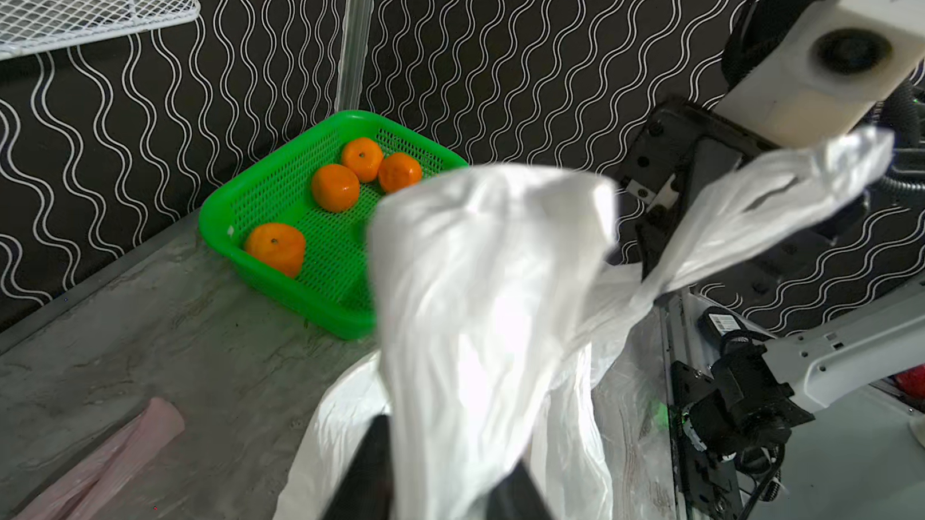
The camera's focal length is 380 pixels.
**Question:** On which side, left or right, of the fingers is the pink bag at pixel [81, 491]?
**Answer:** left

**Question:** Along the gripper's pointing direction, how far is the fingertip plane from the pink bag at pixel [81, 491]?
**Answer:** 128 millimeters

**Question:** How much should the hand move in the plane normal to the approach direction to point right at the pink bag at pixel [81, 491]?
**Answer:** left 301 millimeters, down 248 millimeters

